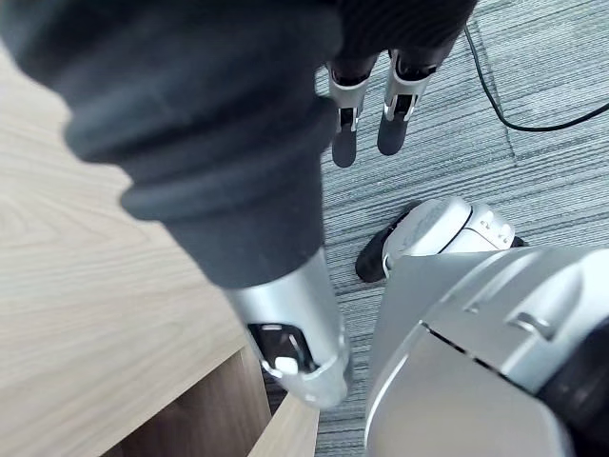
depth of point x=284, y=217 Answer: Roughly 59 millimeters from the viewpoint.
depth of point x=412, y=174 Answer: Roughly 557 millimeters from the viewpoint.
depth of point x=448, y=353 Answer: Roughly 109 millimeters from the viewpoint.
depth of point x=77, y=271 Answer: Roughly 298 millimeters from the viewpoint.
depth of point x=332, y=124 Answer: Roughly 61 millimeters from the viewpoint.
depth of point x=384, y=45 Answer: Roughly 74 millimeters from the viewpoint.
